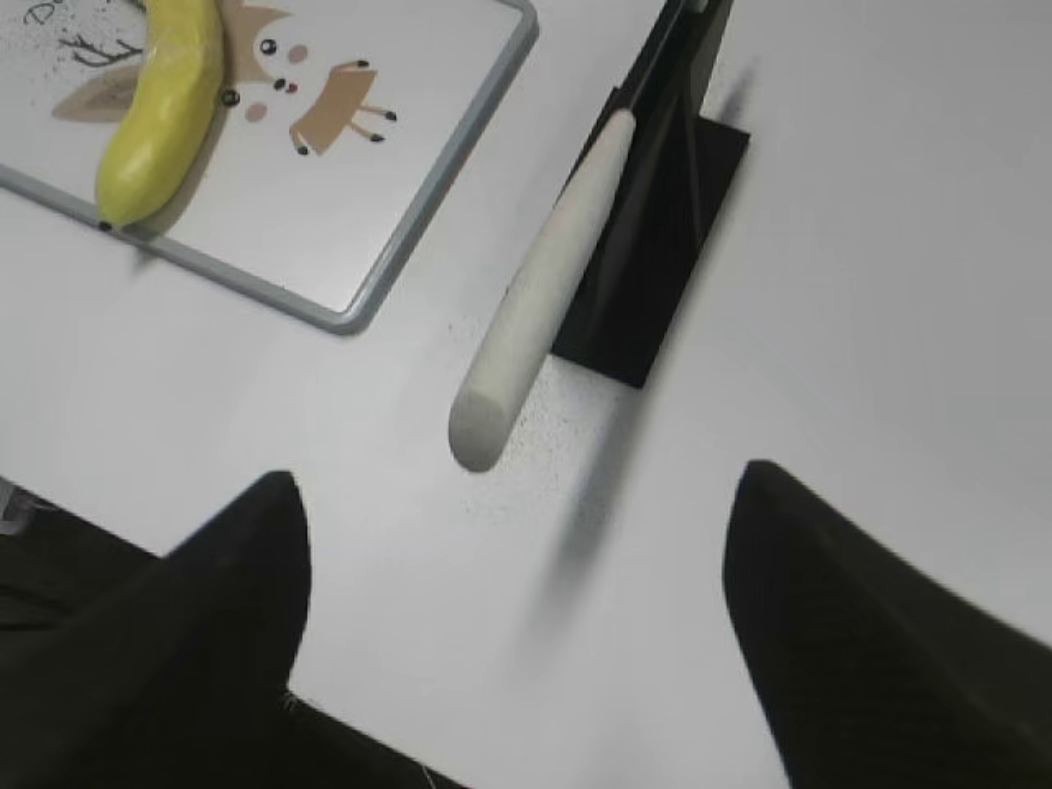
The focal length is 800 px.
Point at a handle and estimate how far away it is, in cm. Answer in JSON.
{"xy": [535, 304], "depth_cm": 23.6}
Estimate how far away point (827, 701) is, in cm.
9.0
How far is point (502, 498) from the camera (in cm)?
36.2
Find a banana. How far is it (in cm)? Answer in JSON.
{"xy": [158, 140], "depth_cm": 38.8}
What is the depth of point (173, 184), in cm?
39.8
